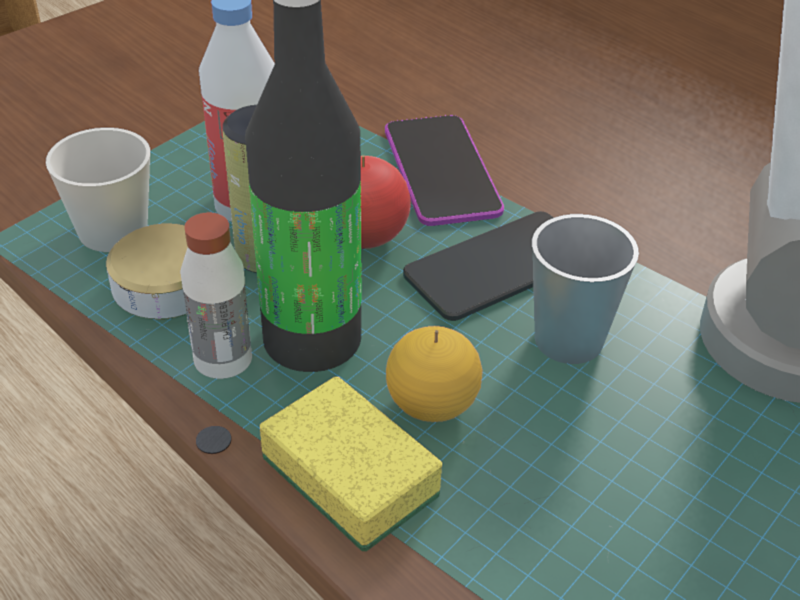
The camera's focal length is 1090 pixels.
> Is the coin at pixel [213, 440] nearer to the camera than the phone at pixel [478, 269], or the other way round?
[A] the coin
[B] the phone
A
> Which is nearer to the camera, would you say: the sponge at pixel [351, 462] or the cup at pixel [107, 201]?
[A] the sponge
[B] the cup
A
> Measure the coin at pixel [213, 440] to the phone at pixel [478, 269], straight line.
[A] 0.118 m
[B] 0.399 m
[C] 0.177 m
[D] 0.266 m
D
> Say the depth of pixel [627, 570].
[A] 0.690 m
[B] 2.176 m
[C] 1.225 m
A
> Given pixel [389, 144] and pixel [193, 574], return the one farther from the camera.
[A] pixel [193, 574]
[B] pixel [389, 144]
A
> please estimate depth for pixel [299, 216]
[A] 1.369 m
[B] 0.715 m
B
